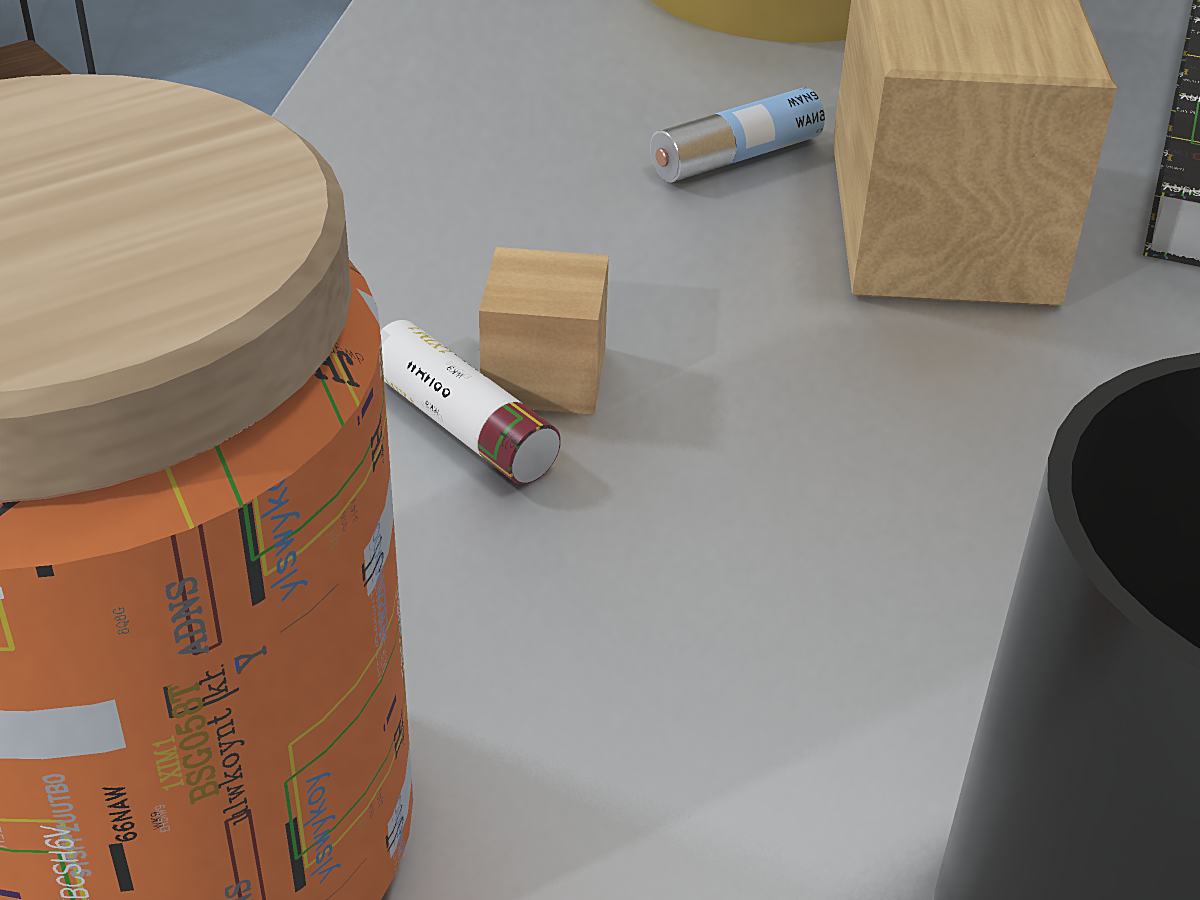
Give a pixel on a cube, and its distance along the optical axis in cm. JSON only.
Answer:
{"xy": [545, 327], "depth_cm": 35.0}

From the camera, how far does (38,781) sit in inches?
7.89

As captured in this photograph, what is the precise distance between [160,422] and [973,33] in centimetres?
26.1

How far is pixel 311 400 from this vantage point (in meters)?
0.197

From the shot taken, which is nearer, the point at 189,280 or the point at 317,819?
the point at 189,280

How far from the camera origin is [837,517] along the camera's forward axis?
0.340m

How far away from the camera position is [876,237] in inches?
15.40

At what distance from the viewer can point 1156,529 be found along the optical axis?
9.70 inches

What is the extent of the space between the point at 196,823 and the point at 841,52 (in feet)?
1.196

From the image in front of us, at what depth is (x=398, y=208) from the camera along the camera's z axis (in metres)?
0.429

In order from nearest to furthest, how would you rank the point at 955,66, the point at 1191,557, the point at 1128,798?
1. the point at 1128,798
2. the point at 1191,557
3. the point at 955,66

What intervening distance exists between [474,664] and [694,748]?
45 mm

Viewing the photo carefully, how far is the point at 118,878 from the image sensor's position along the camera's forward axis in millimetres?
214

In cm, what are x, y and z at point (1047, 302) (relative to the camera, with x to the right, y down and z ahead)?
(10.9, -3.6, 40.0)

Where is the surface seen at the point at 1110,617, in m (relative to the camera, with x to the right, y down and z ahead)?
(0.060, 0.020, 0.191)

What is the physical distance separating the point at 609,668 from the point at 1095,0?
0.345m

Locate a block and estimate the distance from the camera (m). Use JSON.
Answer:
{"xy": [968, 146], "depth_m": 0.375}

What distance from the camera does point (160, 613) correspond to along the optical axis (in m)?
0.189

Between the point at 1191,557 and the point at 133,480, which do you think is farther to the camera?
the point at 1191,557
